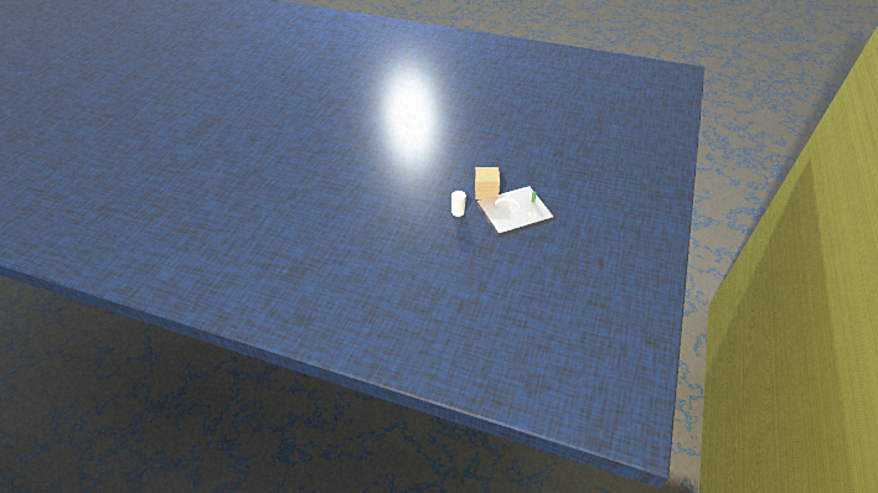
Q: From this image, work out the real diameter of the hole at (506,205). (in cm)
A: 3.3
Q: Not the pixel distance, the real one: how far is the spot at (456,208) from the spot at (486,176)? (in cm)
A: 6.1
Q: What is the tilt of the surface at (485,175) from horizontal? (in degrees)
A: 1
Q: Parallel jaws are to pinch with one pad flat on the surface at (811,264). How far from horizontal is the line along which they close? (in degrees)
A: 0
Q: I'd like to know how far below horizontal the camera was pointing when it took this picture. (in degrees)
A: 46
